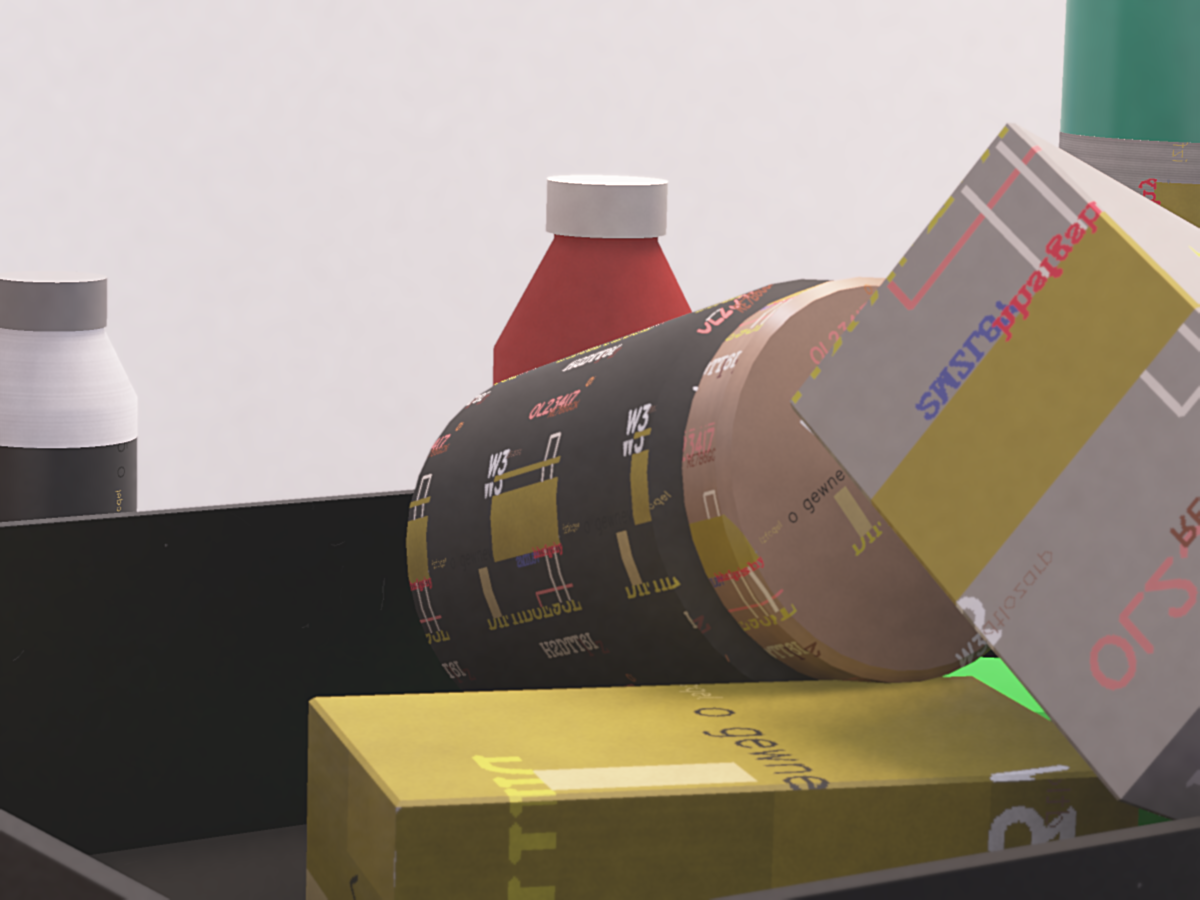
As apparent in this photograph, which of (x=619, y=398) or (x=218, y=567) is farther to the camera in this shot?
(x=218, y=567)

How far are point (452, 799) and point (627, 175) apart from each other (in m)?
4.102

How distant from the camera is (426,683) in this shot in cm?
75.4

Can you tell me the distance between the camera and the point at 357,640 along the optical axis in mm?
742

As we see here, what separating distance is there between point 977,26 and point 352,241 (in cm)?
111.3

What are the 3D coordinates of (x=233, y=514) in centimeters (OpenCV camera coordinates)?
(-7.8, 1.4, 72.0)

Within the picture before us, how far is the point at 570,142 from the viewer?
4651mm

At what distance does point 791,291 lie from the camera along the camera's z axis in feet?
2.049

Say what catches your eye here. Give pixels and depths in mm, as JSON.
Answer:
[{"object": "jar", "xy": [670, 520], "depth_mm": 604}]

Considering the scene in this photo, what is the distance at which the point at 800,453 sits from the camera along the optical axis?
599 millimetres

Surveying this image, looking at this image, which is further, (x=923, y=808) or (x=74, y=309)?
(x=74, y=309)

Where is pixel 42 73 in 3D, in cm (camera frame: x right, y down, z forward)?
(-87.7, -59.2, 530.0)

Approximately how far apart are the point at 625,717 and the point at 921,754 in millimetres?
53

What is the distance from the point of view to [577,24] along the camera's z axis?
462.2cm

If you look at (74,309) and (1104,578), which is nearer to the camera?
(1104,578)

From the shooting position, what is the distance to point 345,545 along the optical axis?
0.737m

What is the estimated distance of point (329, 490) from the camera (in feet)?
16.413

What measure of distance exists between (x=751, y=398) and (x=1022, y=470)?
0.241 ft
